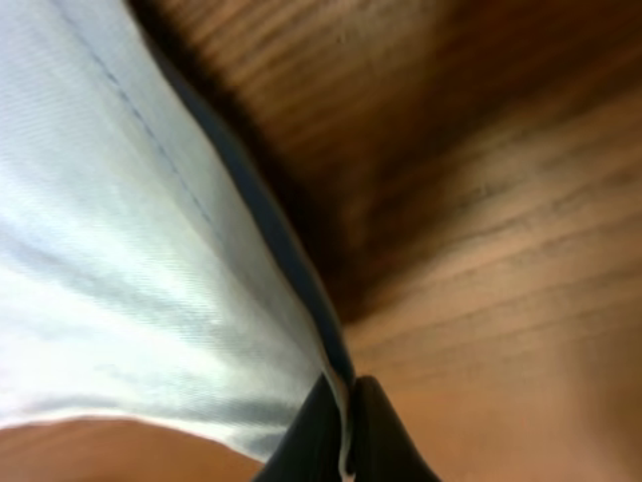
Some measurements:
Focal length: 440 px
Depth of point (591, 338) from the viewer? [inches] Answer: 3.7 in.
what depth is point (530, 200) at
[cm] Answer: 7.7 cm.
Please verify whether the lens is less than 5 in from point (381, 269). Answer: Yes.
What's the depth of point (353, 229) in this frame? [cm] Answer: 9.0 cm.
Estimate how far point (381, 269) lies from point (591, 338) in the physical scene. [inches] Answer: 2.0 in.
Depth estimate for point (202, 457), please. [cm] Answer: 18.5 cm.
